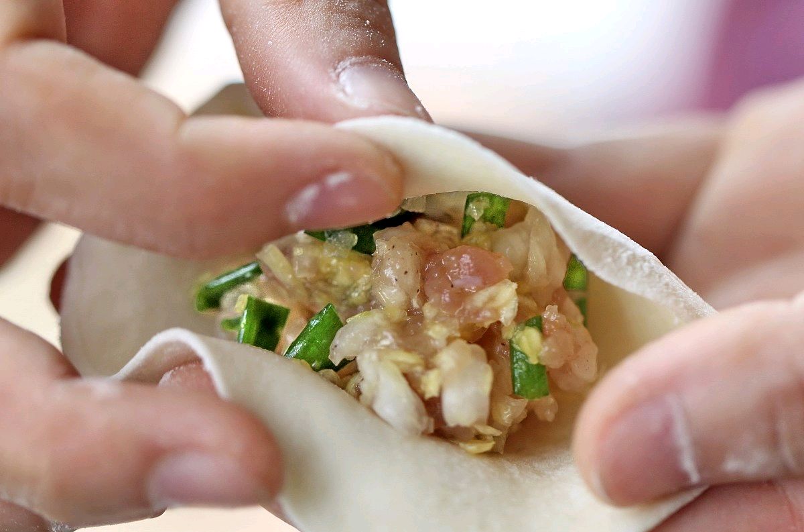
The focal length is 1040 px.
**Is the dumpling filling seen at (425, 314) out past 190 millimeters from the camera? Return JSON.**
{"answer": false}

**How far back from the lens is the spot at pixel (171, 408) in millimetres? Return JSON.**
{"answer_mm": 86}

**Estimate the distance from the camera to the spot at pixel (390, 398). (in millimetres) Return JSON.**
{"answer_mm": 100}

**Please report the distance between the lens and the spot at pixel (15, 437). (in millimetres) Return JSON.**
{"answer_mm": 85}

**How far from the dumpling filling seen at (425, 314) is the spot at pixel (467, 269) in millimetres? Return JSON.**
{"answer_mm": 6}

